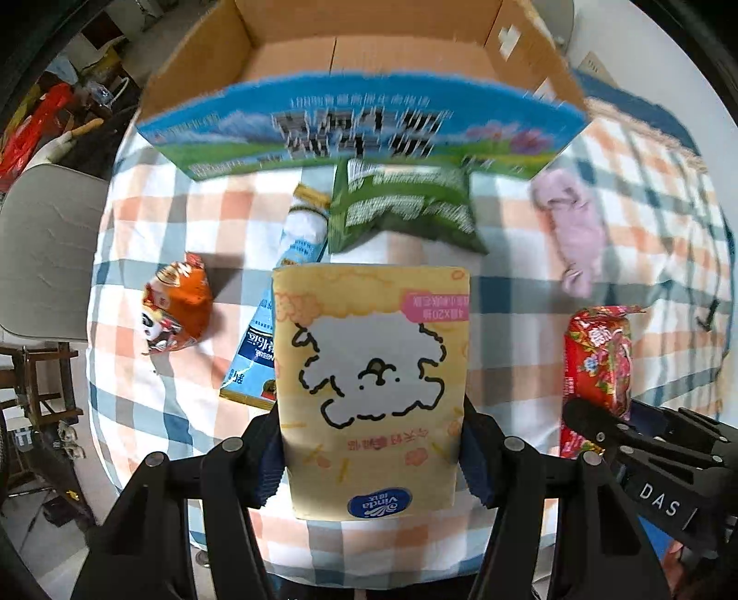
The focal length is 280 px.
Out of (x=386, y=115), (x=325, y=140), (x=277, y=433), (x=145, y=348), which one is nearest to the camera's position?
(x=277, y=433)

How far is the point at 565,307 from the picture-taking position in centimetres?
21.1

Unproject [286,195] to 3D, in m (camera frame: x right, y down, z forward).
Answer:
(-0.072, -0.100, 0.219)

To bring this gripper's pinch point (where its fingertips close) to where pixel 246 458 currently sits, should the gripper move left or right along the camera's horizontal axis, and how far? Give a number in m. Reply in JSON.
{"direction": "left", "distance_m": 0.037}

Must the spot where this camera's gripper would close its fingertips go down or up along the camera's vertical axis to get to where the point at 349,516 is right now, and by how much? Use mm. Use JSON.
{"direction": "down", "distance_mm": 44}

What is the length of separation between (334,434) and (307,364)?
0.025 metres

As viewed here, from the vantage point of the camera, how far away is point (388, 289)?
0.287 feet

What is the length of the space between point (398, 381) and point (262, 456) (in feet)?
0.160

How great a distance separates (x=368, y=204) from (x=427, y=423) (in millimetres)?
151

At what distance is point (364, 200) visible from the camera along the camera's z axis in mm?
187

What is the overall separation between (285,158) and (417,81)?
128 mm

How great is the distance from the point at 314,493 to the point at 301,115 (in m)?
0.208

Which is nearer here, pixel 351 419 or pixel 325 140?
pixel 351 419

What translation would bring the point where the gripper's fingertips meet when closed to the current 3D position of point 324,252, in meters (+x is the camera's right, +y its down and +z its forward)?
(-0.036, -0.081, 0.083)

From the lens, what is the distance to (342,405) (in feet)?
0.287

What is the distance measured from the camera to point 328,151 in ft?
0.650

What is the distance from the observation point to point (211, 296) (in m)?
0.203

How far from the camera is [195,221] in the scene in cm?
21.5

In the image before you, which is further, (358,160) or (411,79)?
(358,160)

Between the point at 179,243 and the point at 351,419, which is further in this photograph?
the point at 179,243

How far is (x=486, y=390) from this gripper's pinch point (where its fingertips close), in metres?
0.121

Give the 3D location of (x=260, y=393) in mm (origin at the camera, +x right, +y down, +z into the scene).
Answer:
(-77, 56, 180)

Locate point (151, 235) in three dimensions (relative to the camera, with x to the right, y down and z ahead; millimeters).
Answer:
(-219, -77, 212)

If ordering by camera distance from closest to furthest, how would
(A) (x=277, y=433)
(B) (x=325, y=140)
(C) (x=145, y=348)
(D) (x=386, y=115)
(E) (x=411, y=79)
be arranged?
(A) (x=277, y=433) → (E) (x=411, y=79) → (D) (x=386, y=115) → (B) (x=325, y=140) → (C) (x=145, y=348)

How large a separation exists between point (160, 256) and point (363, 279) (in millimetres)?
237

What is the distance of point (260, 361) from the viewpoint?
180mm

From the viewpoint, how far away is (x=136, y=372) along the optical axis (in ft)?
0.668
